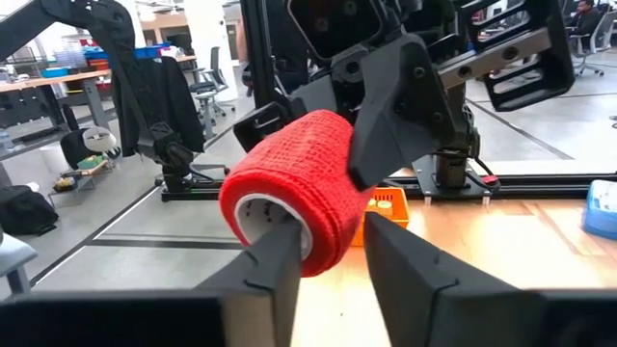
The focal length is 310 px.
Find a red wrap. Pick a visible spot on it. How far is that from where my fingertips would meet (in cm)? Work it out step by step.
Where the fingertips would meet: at (337, 224), depth ≈ 10.9 cm
Red wrap: at (342, 226), depth ≈ 10.2 cm
Ahead = object depth − fingertip depth = 10.2 − 10.9 = -0.7 cm
Right of the fingertips ≈ 0.1 cm
Down from the fingertips ≈ 0.0 cm
Distance = √(ahead² + right² + down²) = √((-0.7)² + 0.1² + 0.0²) = 0.7 cm
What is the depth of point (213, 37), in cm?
498.4
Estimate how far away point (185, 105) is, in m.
2.346
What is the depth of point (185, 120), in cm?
235.2
